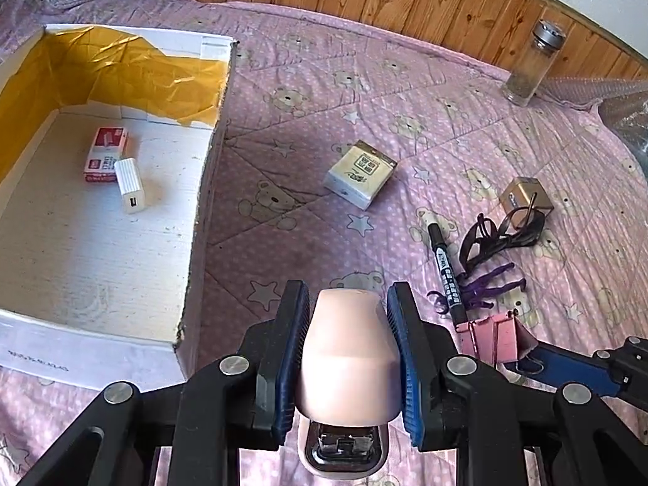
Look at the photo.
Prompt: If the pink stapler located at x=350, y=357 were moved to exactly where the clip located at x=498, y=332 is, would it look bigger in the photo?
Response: no

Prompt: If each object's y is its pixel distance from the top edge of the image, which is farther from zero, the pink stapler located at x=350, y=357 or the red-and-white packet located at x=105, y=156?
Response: the pink stapler

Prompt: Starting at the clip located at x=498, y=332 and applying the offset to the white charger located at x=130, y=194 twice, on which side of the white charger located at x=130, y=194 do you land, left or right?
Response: left

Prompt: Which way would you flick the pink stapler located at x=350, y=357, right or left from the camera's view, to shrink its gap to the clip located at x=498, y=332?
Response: right

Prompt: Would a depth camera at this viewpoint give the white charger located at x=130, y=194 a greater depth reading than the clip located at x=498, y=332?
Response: yes

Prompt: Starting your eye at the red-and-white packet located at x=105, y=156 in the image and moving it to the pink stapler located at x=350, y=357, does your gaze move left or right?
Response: right

